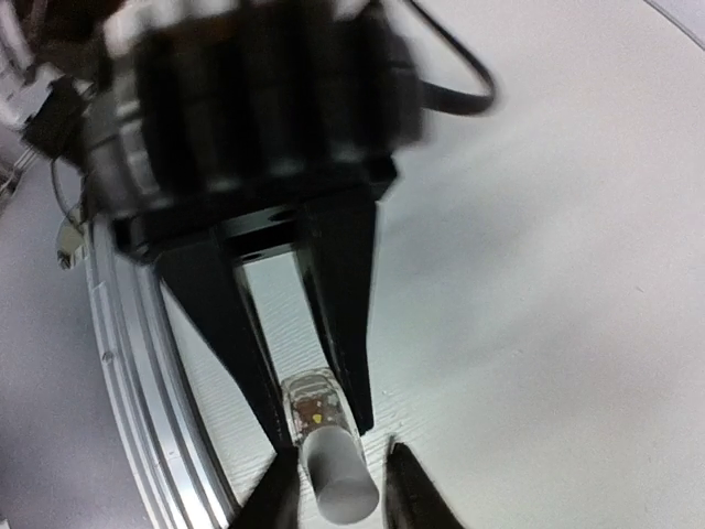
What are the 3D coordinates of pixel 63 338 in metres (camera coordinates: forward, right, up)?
(0.369, -0.342, -0.089)

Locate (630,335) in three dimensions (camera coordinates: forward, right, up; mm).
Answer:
(232, 220, -54)

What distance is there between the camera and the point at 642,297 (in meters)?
0.237

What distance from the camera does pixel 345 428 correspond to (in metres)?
0.111

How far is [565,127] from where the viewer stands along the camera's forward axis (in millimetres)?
296

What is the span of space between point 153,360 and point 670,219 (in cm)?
49.0

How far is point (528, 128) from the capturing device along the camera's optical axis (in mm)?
305

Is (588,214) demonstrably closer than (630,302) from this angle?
No

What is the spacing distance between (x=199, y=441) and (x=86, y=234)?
0.304 meters

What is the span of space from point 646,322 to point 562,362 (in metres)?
0.081

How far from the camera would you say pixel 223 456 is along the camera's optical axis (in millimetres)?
286

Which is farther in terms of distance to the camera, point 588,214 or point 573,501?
point 588,214

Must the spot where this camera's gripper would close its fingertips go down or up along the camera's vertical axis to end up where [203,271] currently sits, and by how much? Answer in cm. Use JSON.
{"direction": "up", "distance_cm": 4.9}

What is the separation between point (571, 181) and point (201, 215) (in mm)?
300

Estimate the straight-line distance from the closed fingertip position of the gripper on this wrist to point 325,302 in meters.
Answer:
0.046

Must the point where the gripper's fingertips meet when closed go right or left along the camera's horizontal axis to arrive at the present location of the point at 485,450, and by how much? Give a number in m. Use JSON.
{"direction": "right", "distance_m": 0.099}

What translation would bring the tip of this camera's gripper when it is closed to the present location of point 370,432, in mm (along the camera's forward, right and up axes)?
(171, 17, -73)

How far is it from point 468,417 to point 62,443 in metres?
0.439

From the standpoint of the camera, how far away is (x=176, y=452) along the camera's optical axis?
288 millimetres

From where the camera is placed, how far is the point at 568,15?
334 mm

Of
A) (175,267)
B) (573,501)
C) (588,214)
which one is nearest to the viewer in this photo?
(175,267)

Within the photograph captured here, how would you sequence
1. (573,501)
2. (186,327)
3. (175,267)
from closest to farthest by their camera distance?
(175,267) → (573,501) → (186,327)

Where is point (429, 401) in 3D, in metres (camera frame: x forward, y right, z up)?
(0.261, 0.062, -0.099)

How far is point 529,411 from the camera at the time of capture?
0.239 metres

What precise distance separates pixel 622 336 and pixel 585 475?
109 millimetres

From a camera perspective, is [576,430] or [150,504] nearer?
[576,430]

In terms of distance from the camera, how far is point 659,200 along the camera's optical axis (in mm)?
252
